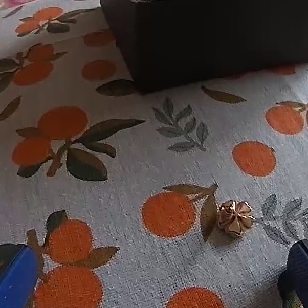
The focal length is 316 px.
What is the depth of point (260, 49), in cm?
16.7
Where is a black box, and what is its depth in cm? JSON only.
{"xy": [217, 13], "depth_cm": 14.0}
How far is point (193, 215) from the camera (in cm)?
12.8
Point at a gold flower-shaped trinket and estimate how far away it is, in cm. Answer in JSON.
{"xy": [234, 217], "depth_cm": 12.1}
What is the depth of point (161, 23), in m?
0.136
